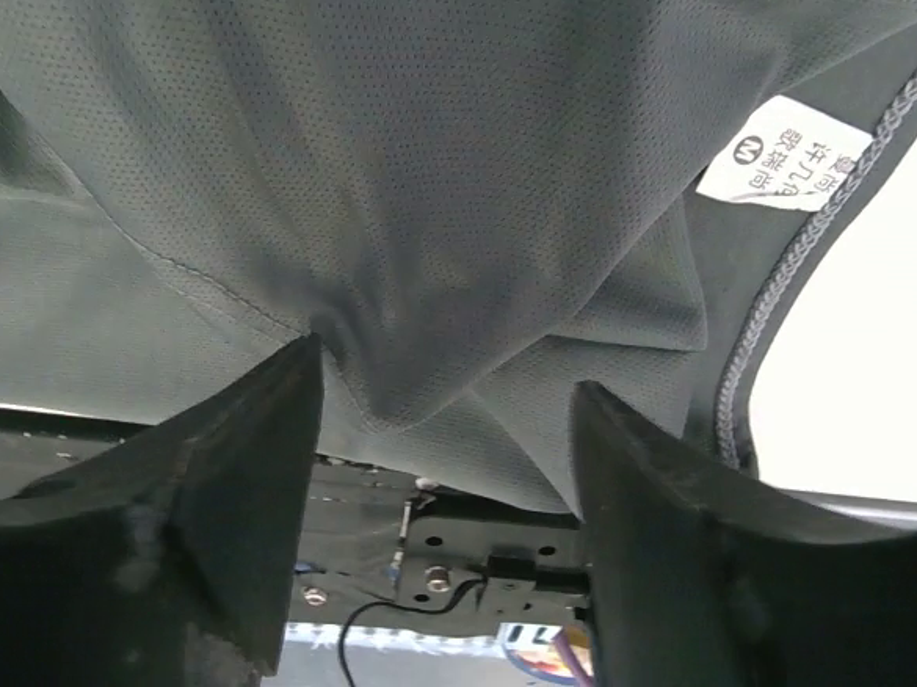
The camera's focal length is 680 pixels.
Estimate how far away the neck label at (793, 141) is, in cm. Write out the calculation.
Physical span ≈ 2.4 cm
Opposite edges: (764, 206), (810, 106)
Span in the image = √((810 - 764)² + (206 - 106)²) = 110 px
Distance = focal length × physical span / span in the image = 680 × 2.4 / 110 = 14.8 cm
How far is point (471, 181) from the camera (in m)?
0.148
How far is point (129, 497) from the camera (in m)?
0.076
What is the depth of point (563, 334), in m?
0.170
